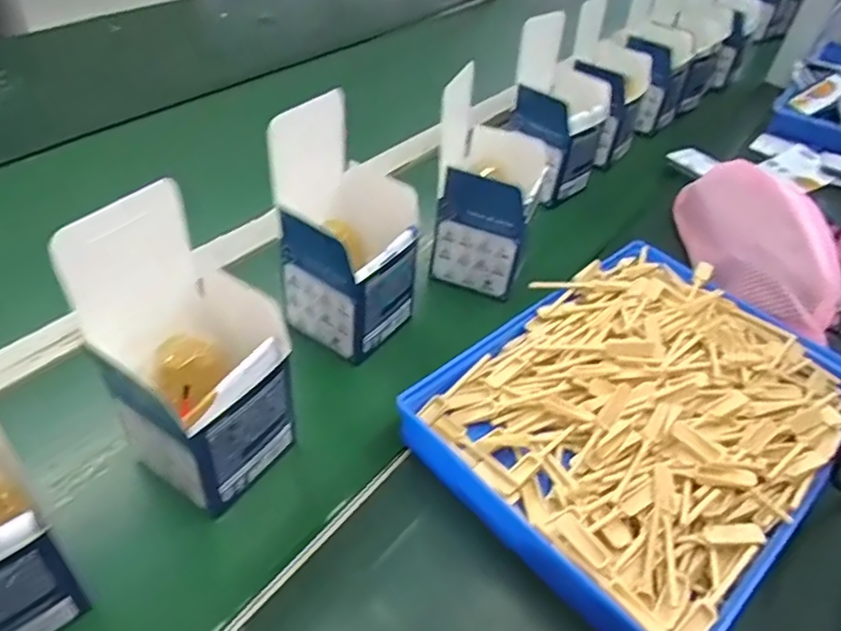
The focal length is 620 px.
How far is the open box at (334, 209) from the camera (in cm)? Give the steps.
Opposite edges: (332, 89), (362, 360)
True size ≈ 21.5 cm
Size in pixels = √((362 − 332)² + (360 − 89)²) = 273 px
Depth = focal length × true size / size in pixels = 620 × 21.5 / 273 = 48.8 cm
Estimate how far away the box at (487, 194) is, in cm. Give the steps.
Opposite edges: (472, 60), (455, 285)
True size ≈ 20.5 cm
Size in pixels = √((472 − 455)² + (285 − 60)²) = 226 px
Depth = focal length × true size / size in pixels = 620 × 20.5 / 226 = 56.2 cm
